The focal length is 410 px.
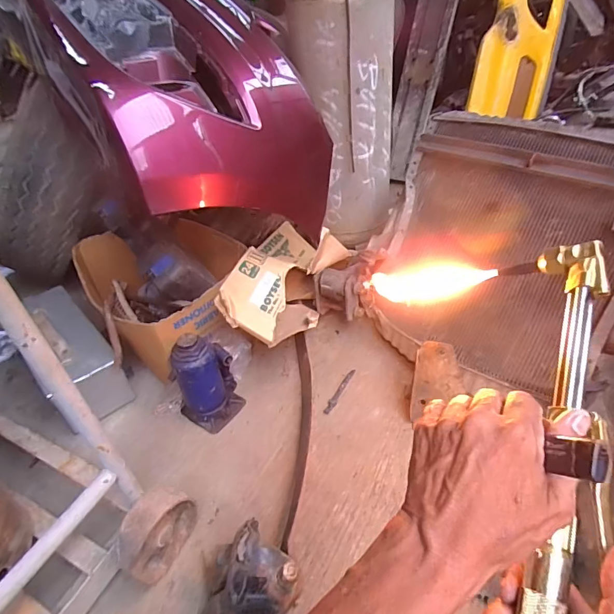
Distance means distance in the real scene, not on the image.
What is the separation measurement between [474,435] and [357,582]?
0.374 ft

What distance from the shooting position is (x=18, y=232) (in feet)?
3.806

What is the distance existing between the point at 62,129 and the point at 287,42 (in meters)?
0.627

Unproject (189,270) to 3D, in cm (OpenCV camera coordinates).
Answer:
(-27.1, -8.4, 95.6)

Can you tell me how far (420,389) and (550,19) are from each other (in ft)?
4.855

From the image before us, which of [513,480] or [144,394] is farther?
[144,394]

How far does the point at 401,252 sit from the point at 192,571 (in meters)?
0.794

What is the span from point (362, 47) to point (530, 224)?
2.018ft

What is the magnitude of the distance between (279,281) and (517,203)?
0.603 metres

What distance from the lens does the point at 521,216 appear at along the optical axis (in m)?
0.973

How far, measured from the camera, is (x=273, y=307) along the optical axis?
94.5 cm

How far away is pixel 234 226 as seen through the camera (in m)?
1.283

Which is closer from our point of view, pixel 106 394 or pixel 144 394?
pixel 106 394

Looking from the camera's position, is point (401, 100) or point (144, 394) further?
point (401, 100)

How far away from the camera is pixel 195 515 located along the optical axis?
77.7cm

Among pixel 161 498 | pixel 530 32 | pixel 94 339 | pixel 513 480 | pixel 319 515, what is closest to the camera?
pixel 513 480

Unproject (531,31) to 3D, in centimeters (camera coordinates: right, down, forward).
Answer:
(80.5, -98.7, 148.6)

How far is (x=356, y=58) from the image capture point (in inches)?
42.38

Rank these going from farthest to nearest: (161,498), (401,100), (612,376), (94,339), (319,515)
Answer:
(401,100), (94,339), (612,376), (319,515), (161,498)

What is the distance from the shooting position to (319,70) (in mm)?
1114

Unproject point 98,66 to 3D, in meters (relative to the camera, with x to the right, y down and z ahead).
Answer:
(-0.371, -0.429, 0.738)

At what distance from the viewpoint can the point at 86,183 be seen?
1135 millimetres

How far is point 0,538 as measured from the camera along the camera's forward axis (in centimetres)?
61.2
